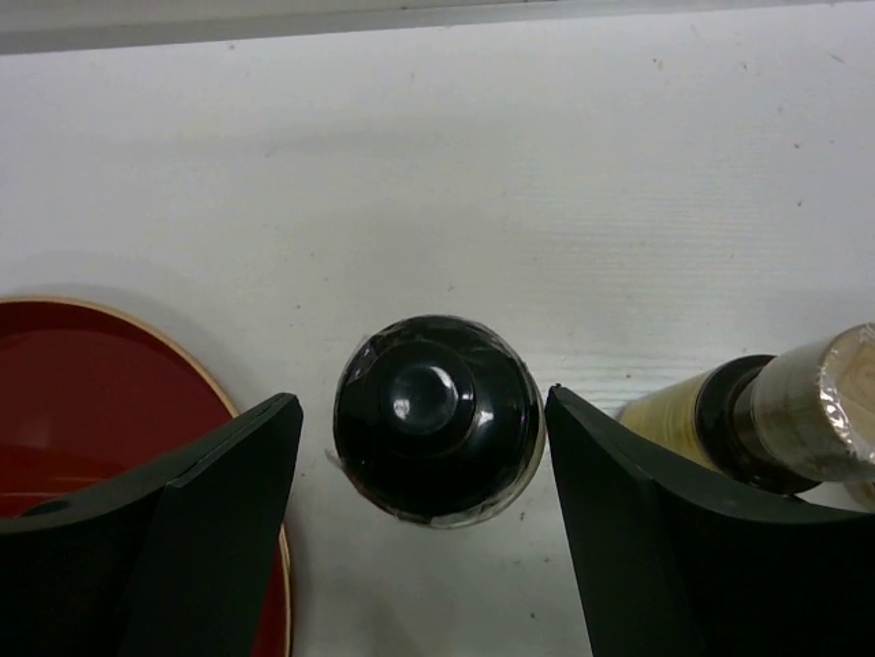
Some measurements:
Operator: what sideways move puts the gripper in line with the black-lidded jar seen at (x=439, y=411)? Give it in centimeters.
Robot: right by 0.5 centimeters
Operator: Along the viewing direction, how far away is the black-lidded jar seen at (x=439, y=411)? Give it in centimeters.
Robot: 11.2 centimeters
